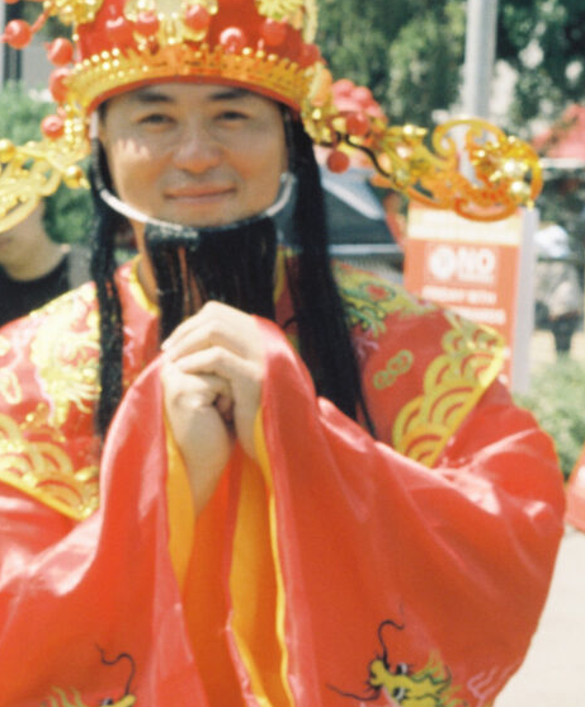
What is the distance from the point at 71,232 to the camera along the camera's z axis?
608 centimetres

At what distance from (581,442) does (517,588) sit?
9.55 m

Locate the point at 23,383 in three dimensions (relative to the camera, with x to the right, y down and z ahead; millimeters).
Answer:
(-343, 39, 1987)

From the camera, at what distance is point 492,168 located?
88.6 inches

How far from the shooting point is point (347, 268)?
85.7 inches

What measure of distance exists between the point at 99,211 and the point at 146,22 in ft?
0.93

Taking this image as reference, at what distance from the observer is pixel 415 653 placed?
1806 mm

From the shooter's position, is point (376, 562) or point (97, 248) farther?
point (97, 248)

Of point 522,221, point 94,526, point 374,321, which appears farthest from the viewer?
point 522,221

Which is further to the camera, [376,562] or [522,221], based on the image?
[522,221]

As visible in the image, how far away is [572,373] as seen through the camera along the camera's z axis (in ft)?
40.1

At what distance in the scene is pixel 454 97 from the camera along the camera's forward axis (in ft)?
85.0

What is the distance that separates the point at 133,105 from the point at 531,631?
2.67 ft

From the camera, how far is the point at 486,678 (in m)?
1.87

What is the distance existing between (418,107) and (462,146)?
23.9 m

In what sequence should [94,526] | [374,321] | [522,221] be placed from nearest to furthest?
1. [94,526]
2. [374,321]
3. [522,221]

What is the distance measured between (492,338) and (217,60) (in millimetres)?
526

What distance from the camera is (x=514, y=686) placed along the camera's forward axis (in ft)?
20.9

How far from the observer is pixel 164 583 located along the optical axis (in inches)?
67.5

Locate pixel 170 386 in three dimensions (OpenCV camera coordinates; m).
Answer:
(-0.14, 0.04, 1.75)

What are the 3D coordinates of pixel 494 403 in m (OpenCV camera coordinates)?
(0.26, 0.06, 2.04)

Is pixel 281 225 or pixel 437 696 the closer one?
pixel 437 696

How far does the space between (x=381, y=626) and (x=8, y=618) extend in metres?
0.42
